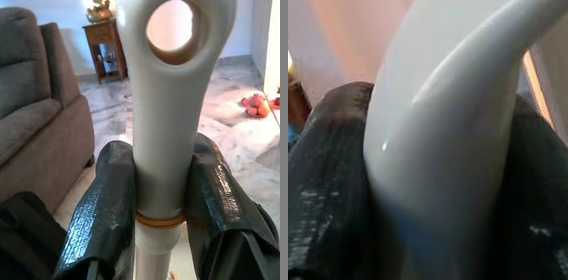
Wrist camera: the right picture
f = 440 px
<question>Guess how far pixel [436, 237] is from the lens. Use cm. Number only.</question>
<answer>6.3</answer>
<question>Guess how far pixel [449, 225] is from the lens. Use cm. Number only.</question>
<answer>6.2</answer>
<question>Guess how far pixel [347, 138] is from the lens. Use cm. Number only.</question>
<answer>6.9</answer>
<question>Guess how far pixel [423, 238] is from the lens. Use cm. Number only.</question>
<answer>6.3</answer>
